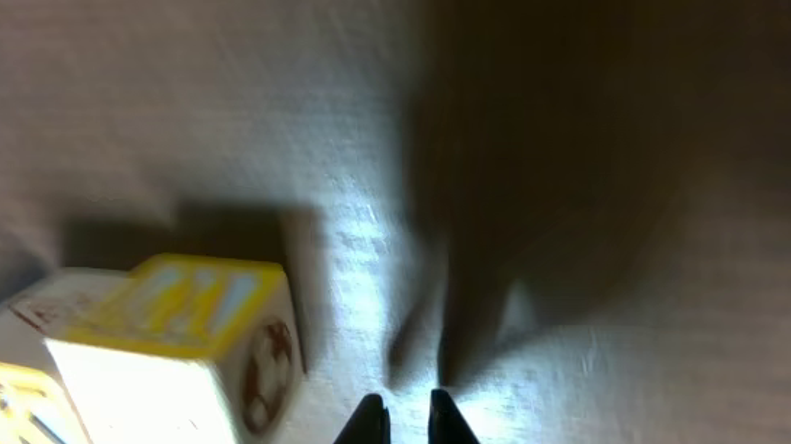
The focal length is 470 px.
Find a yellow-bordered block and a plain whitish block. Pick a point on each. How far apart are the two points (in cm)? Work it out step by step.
Yellow-bordered block: at (6, 399), depth ≈ 8.3 cm
Plain whitish block: at (177, 357), depth ≈ 7.1 cm
Difference in the image plane ≈ 3.8 cm
Depth difference = 8.3 − 7.1 = 1.2 cm
Distance = √(difference in the image plane² + depth difference²) = √(3.8² + 1.2²) = 4.0 cm
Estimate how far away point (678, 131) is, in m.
0.07
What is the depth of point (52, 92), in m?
0.09
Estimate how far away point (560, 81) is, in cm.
6.7
